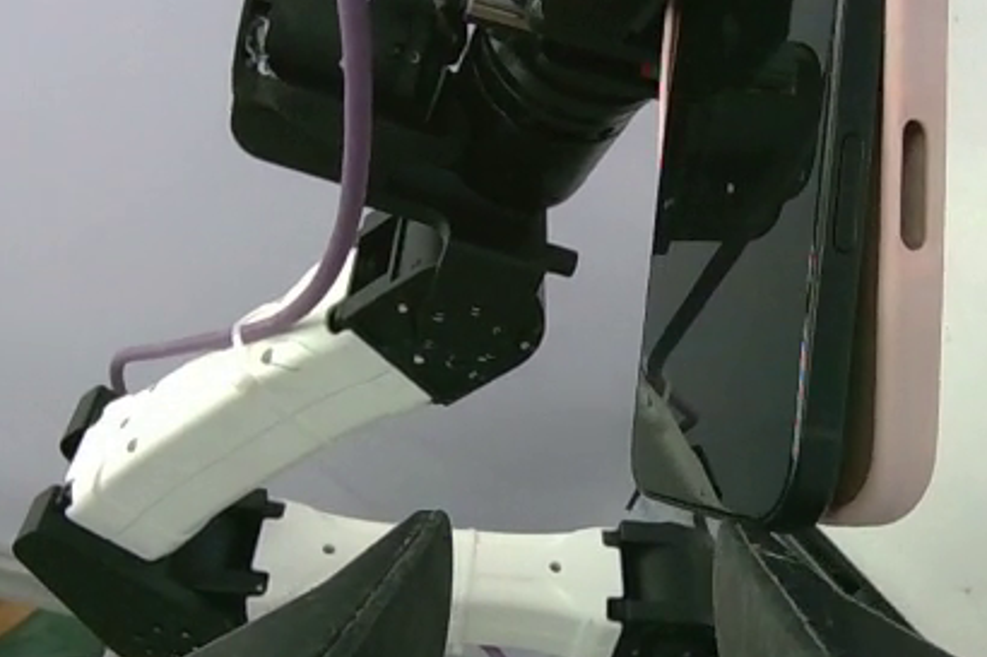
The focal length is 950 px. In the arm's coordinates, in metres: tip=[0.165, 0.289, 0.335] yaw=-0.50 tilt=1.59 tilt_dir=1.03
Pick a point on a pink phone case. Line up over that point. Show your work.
Pink phone case: pixel (908, 311)
Spot straight below the gripper: right of the image
Offset right in the image ≈ 0.052 m, after correcting for the viewing angle (in raw pixels, the point is left of the landing spot)
Offset up in the image ≈ 0.016 m
Image right, in the arm's axes = (cos(yaw), sin(yaw)) = (cos(-0.50), sin(-0.50)) = (0.878, -0.479)
Image up, in the arm's axes = (-sin(yaw), cos(yaw)) = (0.479, 0.878)
Move = offset right * image right + offset up * image up = 0.052 * (0.878, -0.479) + 0.016 * (0.479, 0.878) = (0.053, -0.011) m
Target = tip + move = (0.165, 0.289) + (0.053, -0.011) = (0.218, 0.278) m
Length of the move = sqrt(0.053^2 + (-0.011)^2) = 0.054 m
Lined up to begin with (within 0.02 m)? 0.054 >= 0.02, so no
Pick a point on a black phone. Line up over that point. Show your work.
Black phone: pixel (776, 32)
Spot straight below the gripper: right of the image
Offset right in the image ≈ 0.060 m, after correcting for the viewing angle (in raw pixels, the point is left of the landing spot)
Offset up in the image ≈ 0.066 m
Image right, in the arm's axes = (cos(yaw), sin(yaw)) = (cos(-0.50), sin(-0.50)) = (0.878, -0.479)
Image up, in the arm's axes = (-sin(yaw), cos(yaw)) = (0.479, 0.878)
Move = offset right * image right + offset up * image up = 0.060 * (0.878, -0.479) + 0.066 * (0.479, 0.878) = (0.084, 0.029) m
Target = tip + move = (0.165, 0.289) + (0.084, 0.029) = (0.249, 0.318) m
Length of the move = sqrt(0.084^2 + 0.029^2) = 0.089 m
Lined up to begin with (within 0.02 m)? 0.089 >= 0.02, so no
